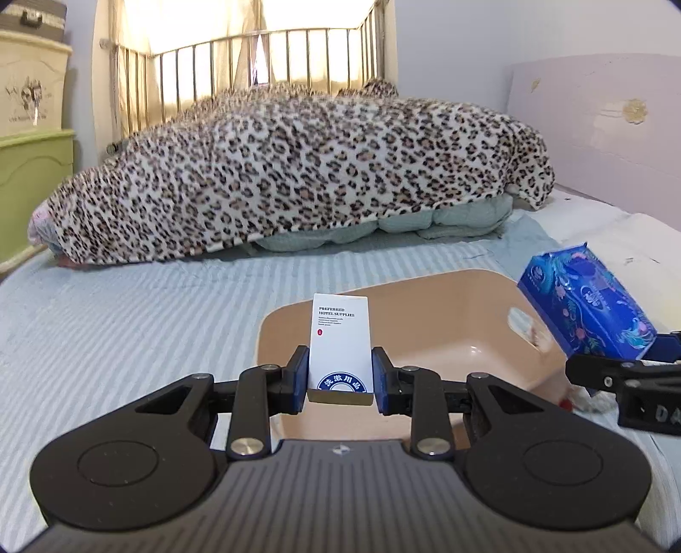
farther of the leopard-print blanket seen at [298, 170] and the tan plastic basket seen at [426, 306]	The leopard-print blanket
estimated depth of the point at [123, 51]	110.1 cm
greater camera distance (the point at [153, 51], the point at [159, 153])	The point at [153, 51]
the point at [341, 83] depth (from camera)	172.3 cm
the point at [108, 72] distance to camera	106.3 cm
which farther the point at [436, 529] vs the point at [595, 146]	The point at [595, 146]
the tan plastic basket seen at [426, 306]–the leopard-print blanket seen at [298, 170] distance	42.8 cm
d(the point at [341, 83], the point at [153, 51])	130.0 cm
